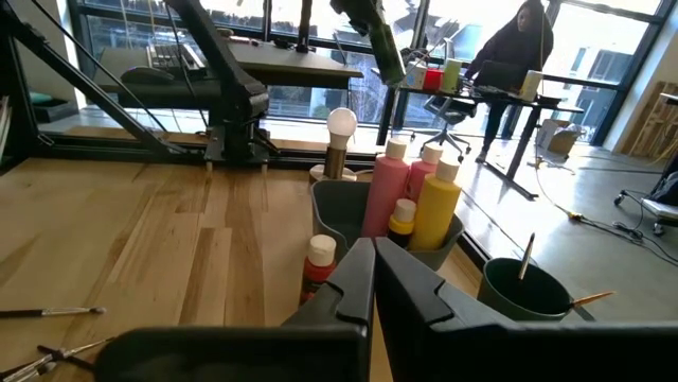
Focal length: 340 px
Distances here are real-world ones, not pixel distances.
The spot at (586, 53) from the spot at (163, 149), distance? -> 486 cm
Do you think the spot at (624, 152) or the spot at (376, 120) is closer to the camera? -> The spot at (376, 120)
which one closer to camera, the spot at (306, 189) or the spot at (586, 53)? -> The spot at (306, 189)
Let me know the depth of the spot at (521, 184). -> 321 cm
At what distance from the camera does the spot at (497, 162) appear? -> 348 cm
Is the spot at (163, 149) less than 100 cm out from the lens? -> Yep
